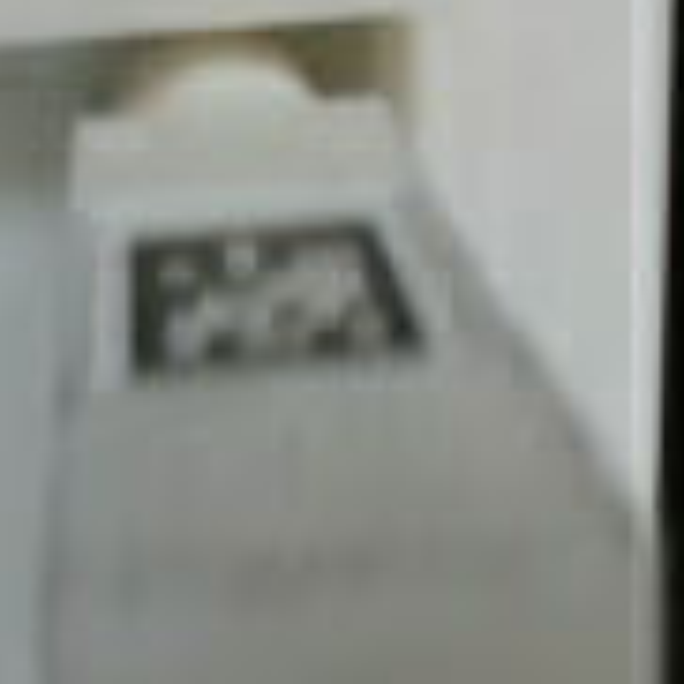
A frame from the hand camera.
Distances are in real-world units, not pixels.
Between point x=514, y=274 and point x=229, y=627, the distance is 6.7 centimeters.
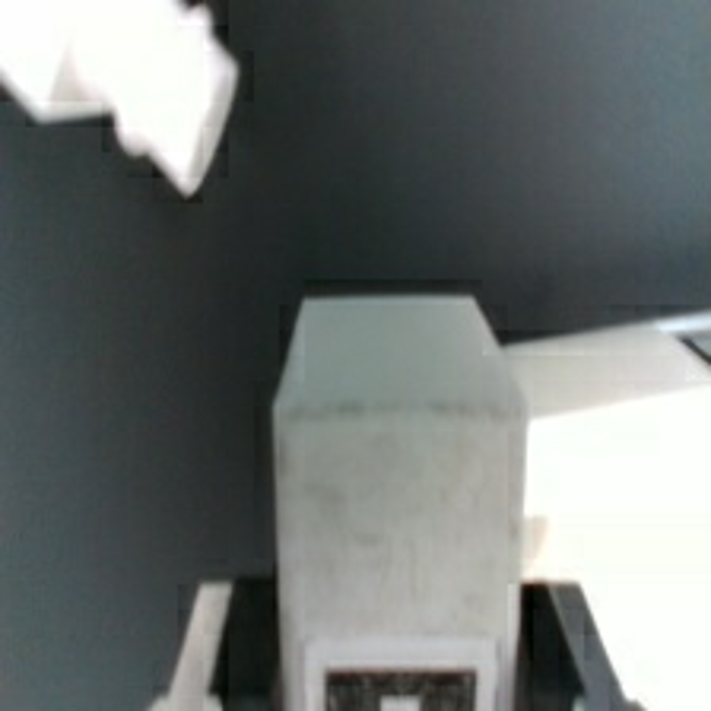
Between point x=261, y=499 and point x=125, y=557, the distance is 4.2 centimeters.
